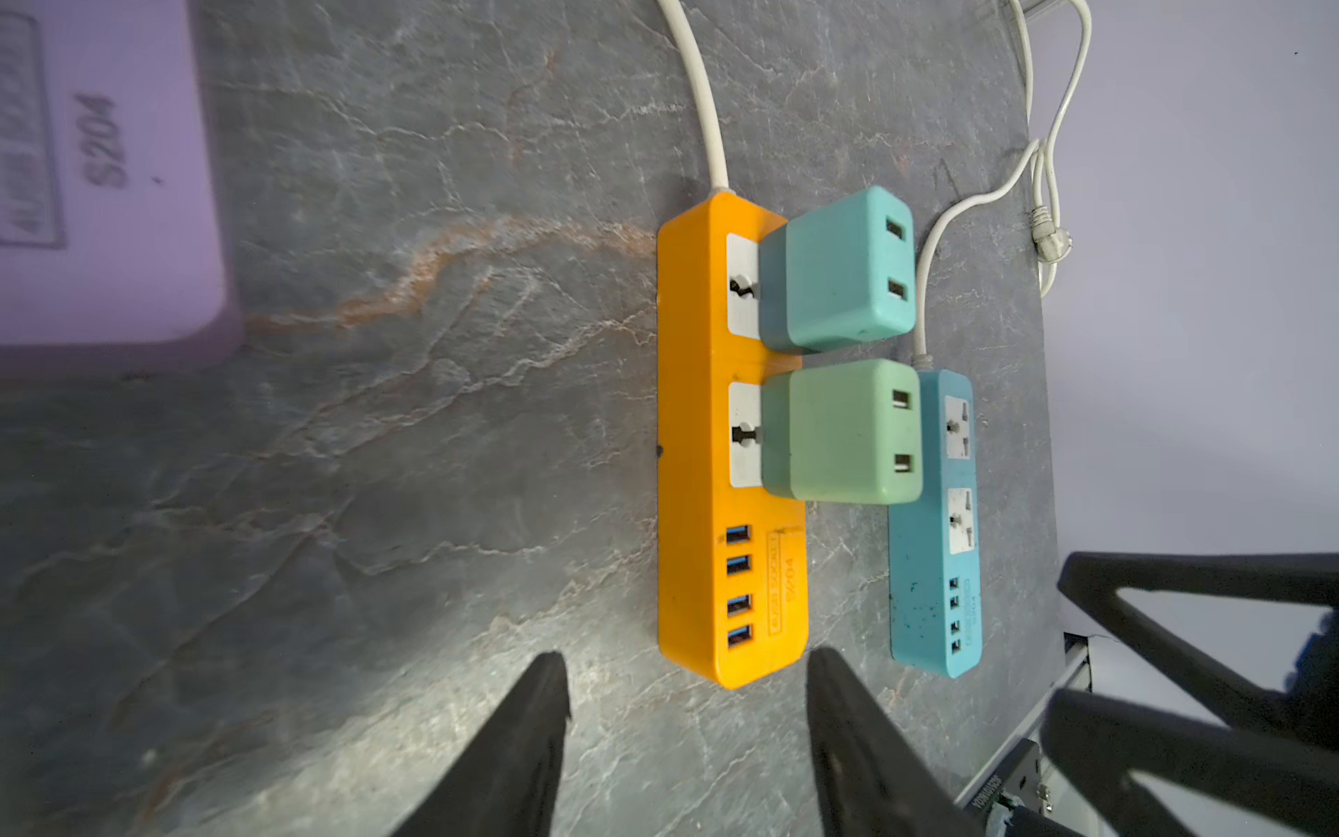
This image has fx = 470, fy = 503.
To get the orange power strip at (695, 434) to the position of the teal plug at (842, 266), move it in camera terms 4 cm right, 5 cm up and 2 cm back.
The way the teal plug at (842, 266) must go, vertically in the frame, to land at the green plug at (845, 434) is down.
